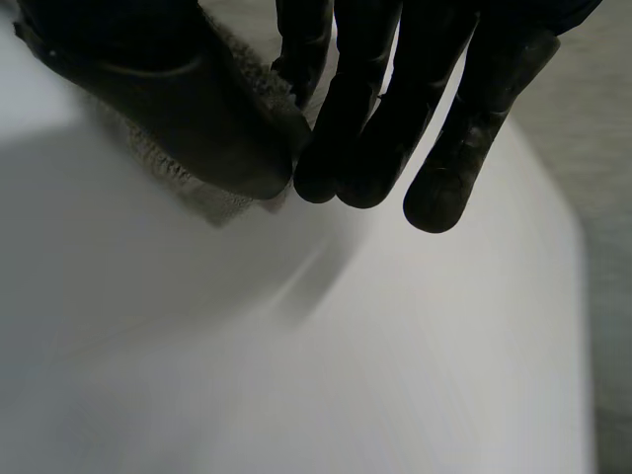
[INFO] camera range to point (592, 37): 0.490 m
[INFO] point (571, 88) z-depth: 0.526 m
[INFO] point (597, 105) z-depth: 0.520 m
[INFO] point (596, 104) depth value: 0.520 m
